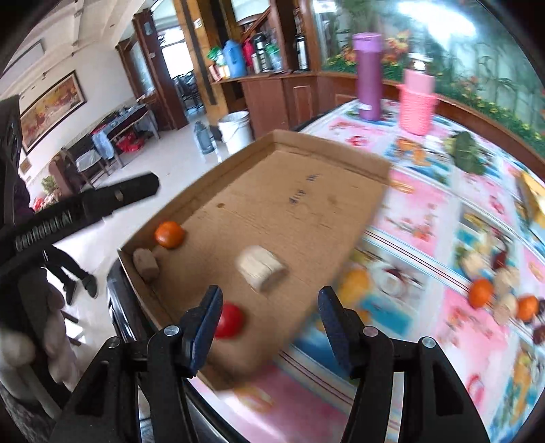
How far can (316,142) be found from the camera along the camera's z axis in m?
0.288

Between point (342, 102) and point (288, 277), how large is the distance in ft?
4.659

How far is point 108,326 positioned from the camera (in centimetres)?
97.1

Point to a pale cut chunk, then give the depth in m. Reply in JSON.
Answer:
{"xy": [262, 268], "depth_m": 0.165}

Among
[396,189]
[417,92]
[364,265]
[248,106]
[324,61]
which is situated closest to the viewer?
[364,265]

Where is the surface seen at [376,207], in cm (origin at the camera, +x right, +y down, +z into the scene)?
(12.9, -3.4, 22.8)

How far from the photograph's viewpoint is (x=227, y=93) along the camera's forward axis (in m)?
1.693

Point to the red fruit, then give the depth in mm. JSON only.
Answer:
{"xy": [231, 320], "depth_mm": 147}

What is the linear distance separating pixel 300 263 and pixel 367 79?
43.1 centimetres

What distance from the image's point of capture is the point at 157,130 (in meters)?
3.044

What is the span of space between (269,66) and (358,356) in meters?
1.884

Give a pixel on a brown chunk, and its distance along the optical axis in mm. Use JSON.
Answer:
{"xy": [146, 264], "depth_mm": 200}

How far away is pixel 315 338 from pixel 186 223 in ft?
0.682

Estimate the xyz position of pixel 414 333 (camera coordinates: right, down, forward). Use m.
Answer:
(0.124, 0.084, 0.133)

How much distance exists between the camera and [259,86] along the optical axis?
127.9cm

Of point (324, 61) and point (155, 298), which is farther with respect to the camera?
point (324, 61)

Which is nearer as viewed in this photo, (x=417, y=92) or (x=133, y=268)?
(x=133, y=268)

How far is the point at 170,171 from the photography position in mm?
2040

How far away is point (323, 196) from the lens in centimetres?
24.9

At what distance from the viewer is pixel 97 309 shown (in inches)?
41.76
